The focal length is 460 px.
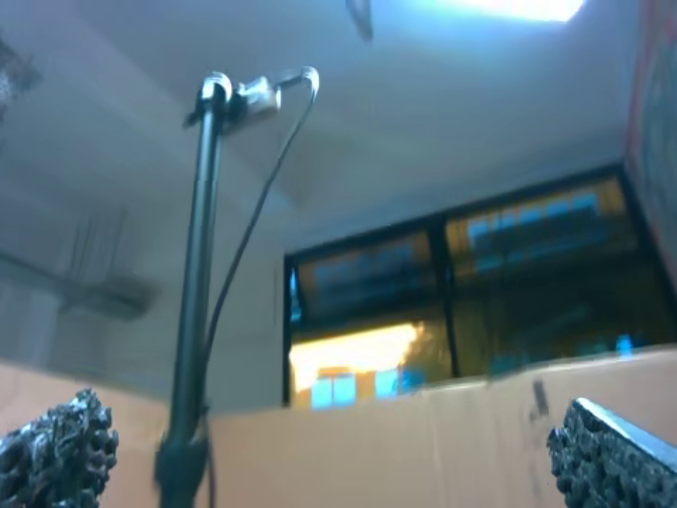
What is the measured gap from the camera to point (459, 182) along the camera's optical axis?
3243mm

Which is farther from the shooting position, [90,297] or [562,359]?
[90,297]

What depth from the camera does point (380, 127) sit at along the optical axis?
9.566 ft

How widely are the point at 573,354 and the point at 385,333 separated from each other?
1.22 metres

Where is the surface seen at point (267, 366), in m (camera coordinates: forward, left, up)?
(3.474, 0.539, -0.850)

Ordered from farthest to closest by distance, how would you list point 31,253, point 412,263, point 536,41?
point 31,253
point 412,263
point 536,41

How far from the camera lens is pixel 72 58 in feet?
8.78

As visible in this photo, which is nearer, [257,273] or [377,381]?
[377,381]

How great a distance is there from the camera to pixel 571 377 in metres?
0.93

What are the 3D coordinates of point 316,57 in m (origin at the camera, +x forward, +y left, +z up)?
(2.547, 0.122, 1.100)

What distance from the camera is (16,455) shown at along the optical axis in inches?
2.67

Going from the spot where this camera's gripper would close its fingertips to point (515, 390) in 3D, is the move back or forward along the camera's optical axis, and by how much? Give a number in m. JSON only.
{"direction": "forward", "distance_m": 0.879}

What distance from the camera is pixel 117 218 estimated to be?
13.084ft

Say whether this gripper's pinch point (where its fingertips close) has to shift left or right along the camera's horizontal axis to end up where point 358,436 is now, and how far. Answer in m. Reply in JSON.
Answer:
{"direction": "right", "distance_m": 0.049}

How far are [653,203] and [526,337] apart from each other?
1027 mm

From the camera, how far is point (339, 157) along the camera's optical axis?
316.6cm

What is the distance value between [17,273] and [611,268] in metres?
4.85

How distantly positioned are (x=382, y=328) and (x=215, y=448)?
2.13m

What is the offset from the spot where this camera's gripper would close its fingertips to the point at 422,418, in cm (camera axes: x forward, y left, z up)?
(95.0, -19.2, -34.2)

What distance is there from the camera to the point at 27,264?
423.0 cm

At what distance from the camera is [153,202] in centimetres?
377.7

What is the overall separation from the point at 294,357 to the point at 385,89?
81.65 inches

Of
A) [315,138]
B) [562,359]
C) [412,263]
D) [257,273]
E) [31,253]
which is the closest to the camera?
[562,359]

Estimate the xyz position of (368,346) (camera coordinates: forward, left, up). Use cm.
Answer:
(332.1, -22.0, -67.0)

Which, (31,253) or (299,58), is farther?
(31,253)

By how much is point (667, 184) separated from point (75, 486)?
2600 mm

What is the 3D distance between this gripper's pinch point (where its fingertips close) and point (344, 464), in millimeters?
1095
